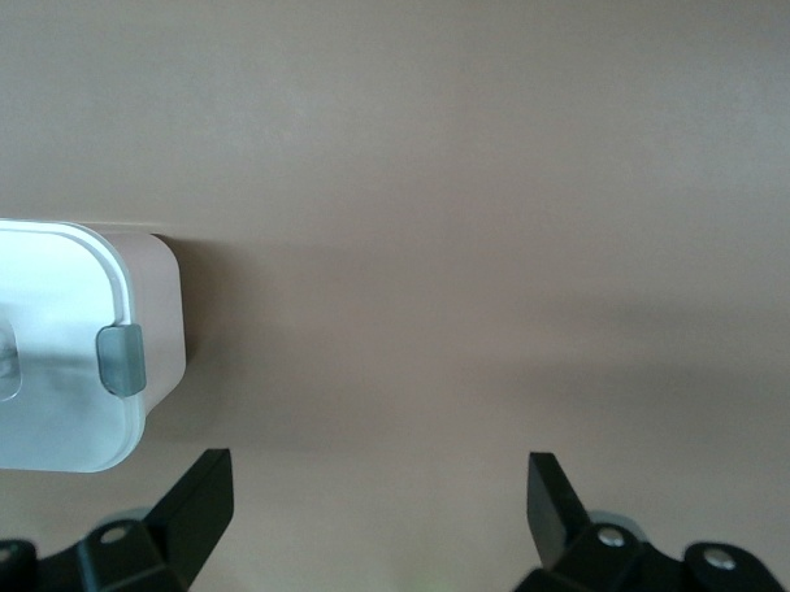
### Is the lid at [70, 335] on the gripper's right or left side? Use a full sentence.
With respect to the fingers, the lid at [70, 335] is located on the left.

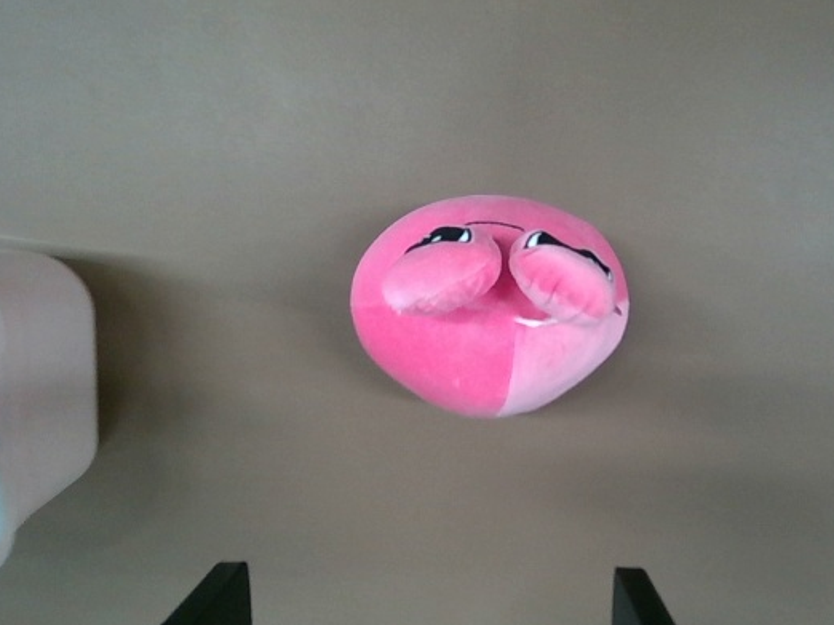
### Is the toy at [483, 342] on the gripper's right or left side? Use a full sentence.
With respect to the fingers, the toy at [483, 342] is located on the right.

